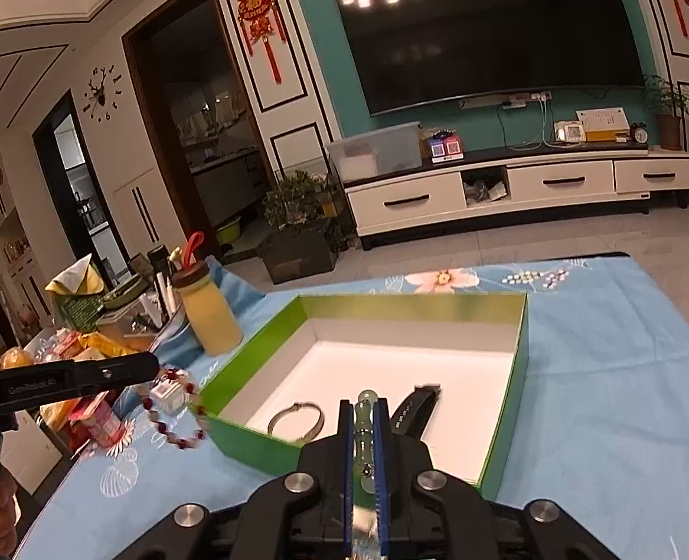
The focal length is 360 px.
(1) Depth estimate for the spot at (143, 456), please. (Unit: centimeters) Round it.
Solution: It's 36 cm away.
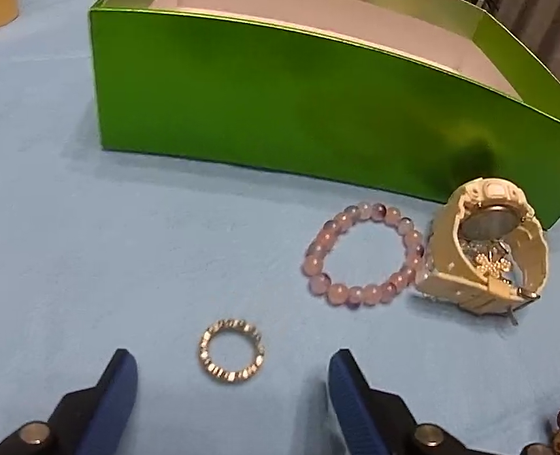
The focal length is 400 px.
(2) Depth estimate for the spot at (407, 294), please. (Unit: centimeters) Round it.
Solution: It's 16 cm away.
